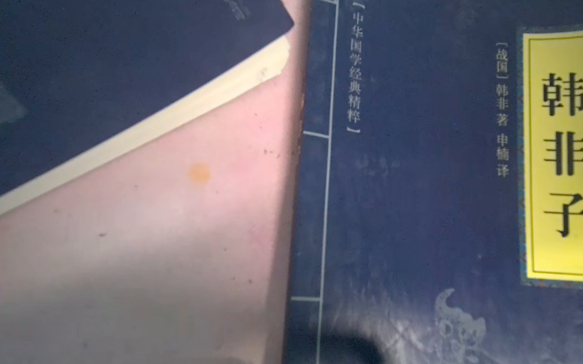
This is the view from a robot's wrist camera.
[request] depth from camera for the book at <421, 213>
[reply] 11 cm
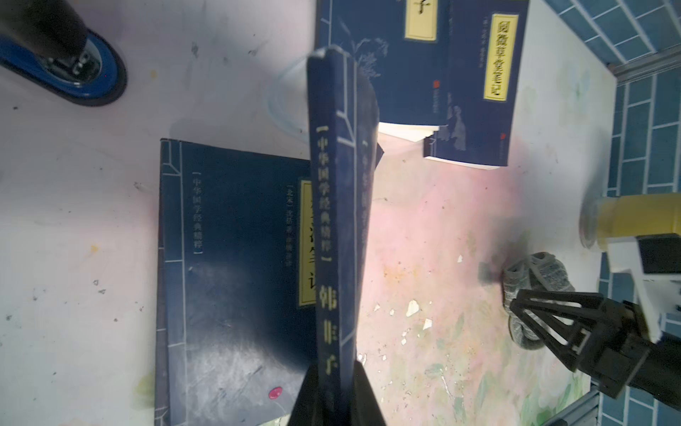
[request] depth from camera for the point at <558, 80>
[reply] 43 cm
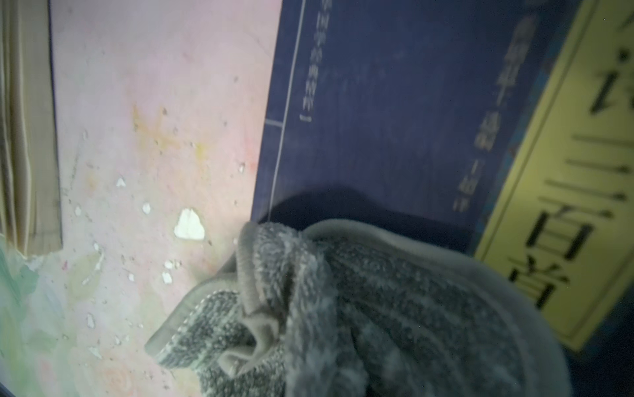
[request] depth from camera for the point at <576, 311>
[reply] 7 cm
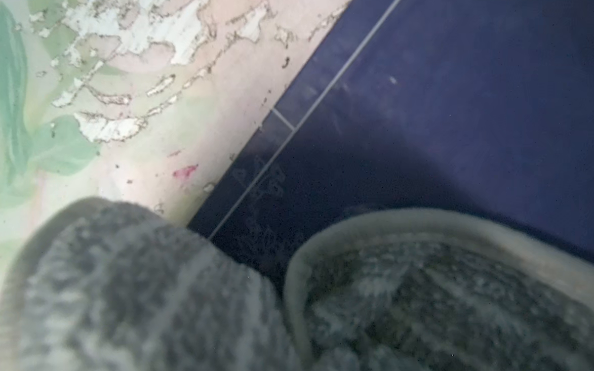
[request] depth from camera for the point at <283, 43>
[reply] 10 cm
